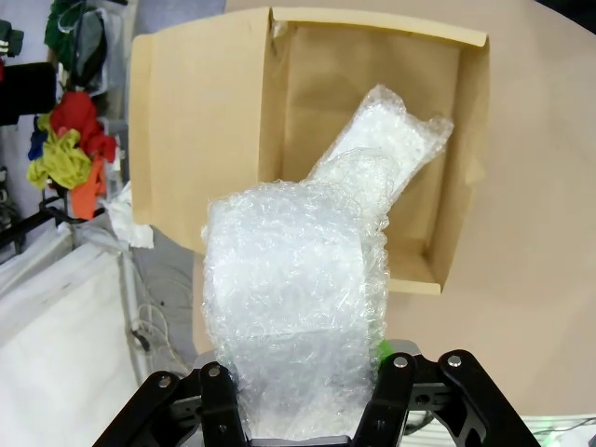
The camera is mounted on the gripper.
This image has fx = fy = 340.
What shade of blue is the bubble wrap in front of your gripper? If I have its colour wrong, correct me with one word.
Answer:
Clear
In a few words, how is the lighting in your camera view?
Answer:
Bright, with some washed-out white areas
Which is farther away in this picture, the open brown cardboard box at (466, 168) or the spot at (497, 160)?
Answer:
The spot at (497, 160), it's more distant.
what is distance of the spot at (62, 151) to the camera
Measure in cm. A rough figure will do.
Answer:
Depth: 112 centimeters.
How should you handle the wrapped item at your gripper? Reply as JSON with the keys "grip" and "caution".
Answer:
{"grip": "gentle but secure", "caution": "avoid squeezing hard or tearing the plastic wrapping, as the contents may be fragile"}
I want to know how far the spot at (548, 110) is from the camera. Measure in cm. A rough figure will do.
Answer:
That's 29 centimeters.
